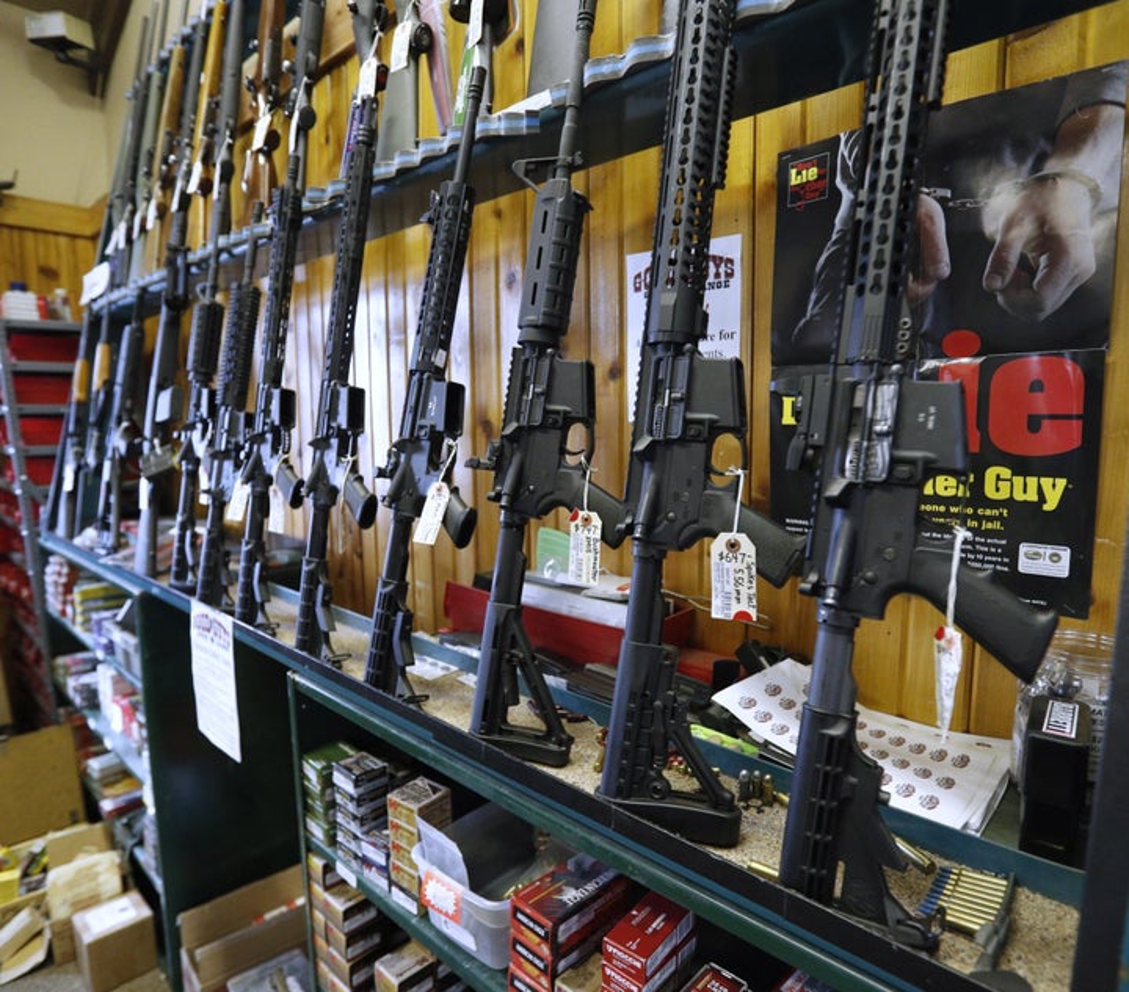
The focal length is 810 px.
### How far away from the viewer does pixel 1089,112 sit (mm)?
I'd estimate 670 mm.

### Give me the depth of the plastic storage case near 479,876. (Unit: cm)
87.2 cm, roughly.

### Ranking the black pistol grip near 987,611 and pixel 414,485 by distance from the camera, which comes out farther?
Pixel 414,485 lies farther out.

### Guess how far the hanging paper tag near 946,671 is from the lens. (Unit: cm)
I'd say 53.2 cm.

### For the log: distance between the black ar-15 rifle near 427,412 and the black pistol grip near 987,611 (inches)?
Close to 23.5 in.

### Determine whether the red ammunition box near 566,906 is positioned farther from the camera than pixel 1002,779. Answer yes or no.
Yes

